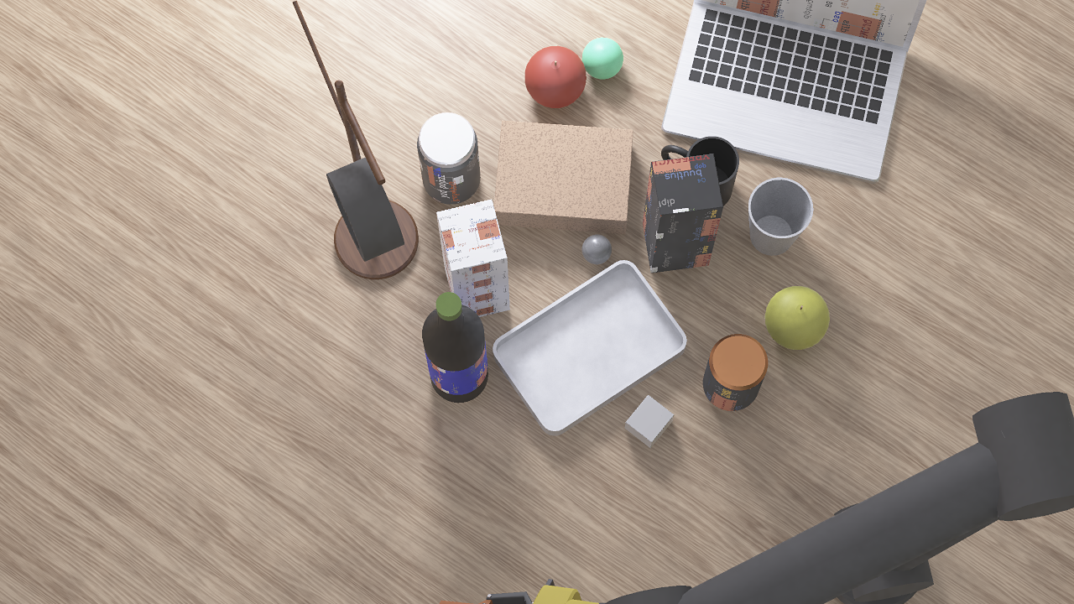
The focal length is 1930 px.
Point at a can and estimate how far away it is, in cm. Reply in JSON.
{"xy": [735, 372], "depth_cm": 241.6}
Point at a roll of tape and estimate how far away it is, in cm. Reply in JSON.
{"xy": [365, 210], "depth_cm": 210.5}
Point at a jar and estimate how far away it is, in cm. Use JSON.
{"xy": [449, 158], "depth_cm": 247.2}
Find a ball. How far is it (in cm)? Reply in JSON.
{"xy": [596, 249], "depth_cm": 254.3}
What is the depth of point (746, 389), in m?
2.414
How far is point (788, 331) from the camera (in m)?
2.480
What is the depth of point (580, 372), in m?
2.528
